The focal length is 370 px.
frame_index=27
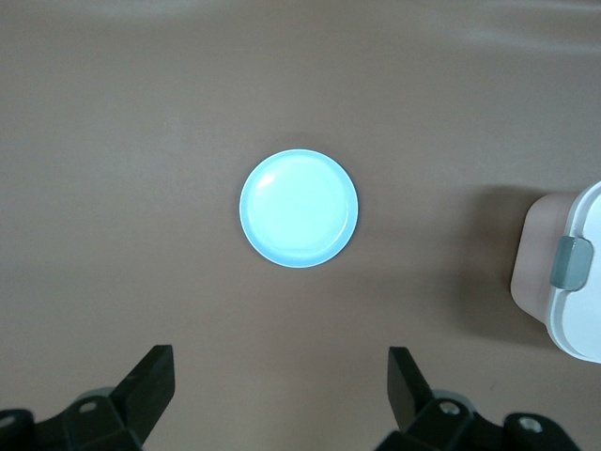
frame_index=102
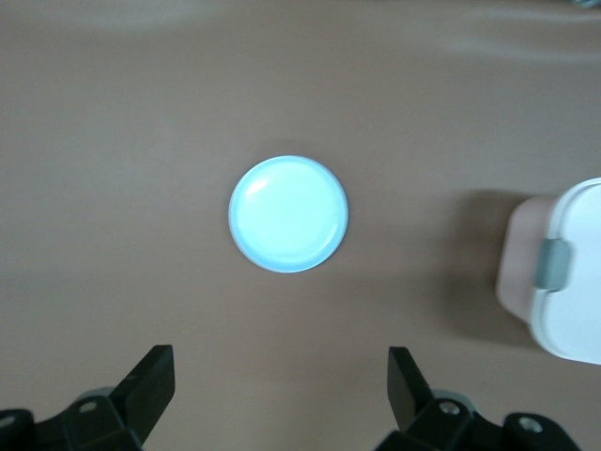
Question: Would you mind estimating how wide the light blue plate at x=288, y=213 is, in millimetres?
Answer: 191 mm

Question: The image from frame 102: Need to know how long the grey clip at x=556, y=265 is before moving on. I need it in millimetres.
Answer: 68 mm

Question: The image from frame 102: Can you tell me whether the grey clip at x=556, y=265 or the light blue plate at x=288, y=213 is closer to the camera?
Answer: the grey clip

